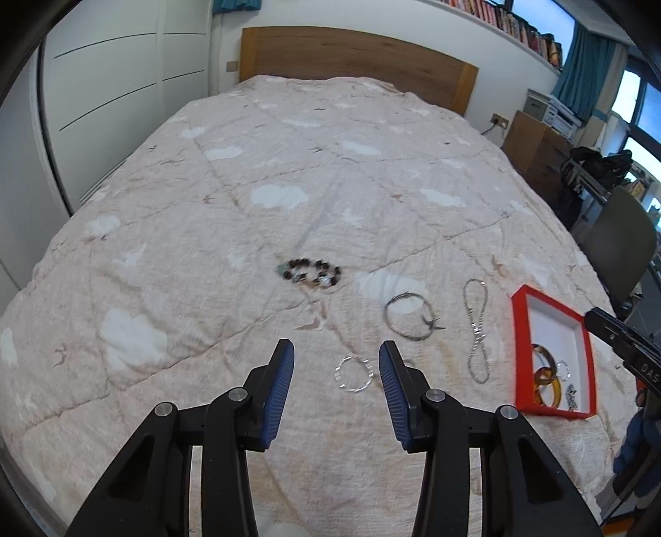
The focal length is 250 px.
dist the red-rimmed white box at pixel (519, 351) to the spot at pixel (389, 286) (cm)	22
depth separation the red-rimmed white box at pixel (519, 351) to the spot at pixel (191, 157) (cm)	22
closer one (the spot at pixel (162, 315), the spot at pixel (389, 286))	spot at pixel (162, 315)
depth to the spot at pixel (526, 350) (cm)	27
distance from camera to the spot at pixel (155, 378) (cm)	21
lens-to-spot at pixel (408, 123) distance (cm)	91
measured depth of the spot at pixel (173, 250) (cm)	31
